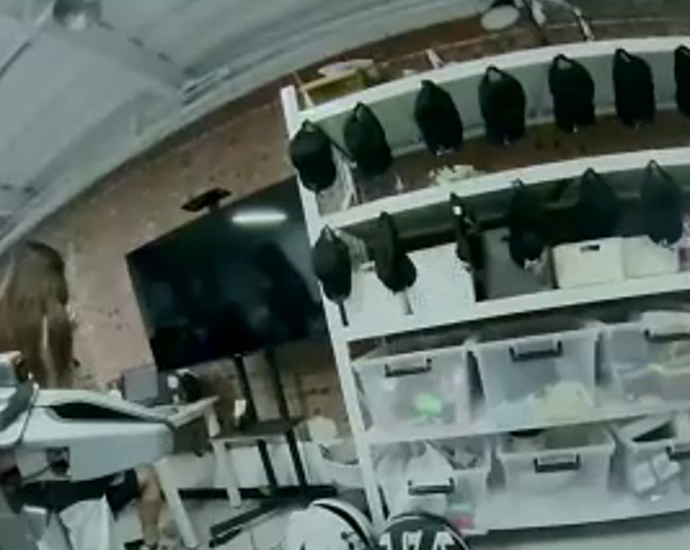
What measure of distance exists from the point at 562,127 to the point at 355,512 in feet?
4.96

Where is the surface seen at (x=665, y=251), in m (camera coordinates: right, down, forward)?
(1.071, -0.147, 1.119)

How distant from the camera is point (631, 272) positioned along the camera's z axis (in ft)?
3.76

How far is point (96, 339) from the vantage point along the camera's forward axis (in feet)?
9.41

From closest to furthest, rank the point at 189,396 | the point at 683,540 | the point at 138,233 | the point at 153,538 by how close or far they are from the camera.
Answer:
1. the point at 683,540
2. the point at 153,538
3. the point at 189,396
4. the point at 138,233

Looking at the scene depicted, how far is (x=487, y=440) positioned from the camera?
1340mm

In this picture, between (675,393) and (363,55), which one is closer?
(675,393)

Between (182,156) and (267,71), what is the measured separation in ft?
2.54

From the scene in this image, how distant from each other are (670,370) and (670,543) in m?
0.71

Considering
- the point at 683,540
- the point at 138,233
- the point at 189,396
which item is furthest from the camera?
the point at 138,233

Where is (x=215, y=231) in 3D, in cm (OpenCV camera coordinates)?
(-60.4, -22.0, 186.7)

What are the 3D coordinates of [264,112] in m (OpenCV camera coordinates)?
(-0.458, -0.947, 2.298)

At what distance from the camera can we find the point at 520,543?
4.068 ft

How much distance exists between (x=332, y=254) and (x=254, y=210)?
23.45 inches

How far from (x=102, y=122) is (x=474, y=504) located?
329.9 cm

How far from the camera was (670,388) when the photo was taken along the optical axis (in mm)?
981

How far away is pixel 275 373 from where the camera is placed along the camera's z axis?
193.2cm

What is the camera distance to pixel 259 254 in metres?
1.78

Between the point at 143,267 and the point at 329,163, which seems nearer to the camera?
the point at 329,163

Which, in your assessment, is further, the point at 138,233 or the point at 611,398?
the point at 138,233

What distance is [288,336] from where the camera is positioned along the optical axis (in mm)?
1746

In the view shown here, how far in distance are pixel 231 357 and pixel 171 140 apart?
1.57 meters

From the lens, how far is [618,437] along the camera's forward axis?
3.667 ft
